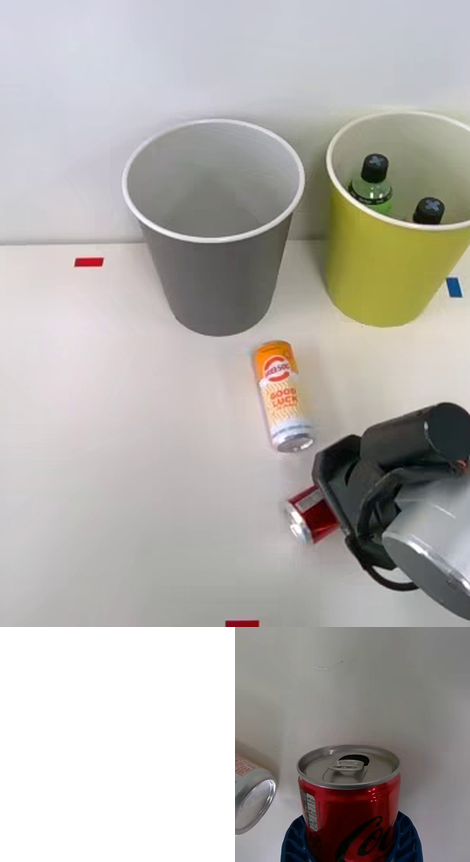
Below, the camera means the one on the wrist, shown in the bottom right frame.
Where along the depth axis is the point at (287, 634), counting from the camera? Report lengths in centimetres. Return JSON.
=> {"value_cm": 12.1}
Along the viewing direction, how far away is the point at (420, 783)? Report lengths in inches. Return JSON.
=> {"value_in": 5.0}
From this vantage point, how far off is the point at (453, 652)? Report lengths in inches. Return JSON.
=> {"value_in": 3.9}
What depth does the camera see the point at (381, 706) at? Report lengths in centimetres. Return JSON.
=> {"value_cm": 11.9}
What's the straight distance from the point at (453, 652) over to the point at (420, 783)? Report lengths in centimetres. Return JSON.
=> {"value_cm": 7.9}
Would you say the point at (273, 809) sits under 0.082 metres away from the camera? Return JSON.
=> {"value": false}
